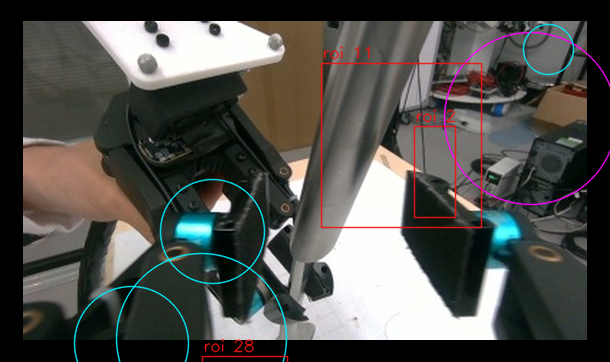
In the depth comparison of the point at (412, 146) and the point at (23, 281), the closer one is the point at (23, 281).
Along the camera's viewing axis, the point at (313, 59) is 1.89 metres out.
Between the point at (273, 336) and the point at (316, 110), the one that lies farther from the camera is the point at (316, 110).
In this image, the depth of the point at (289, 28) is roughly 1.74 metres.
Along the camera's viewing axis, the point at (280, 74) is 1.85 metres out.
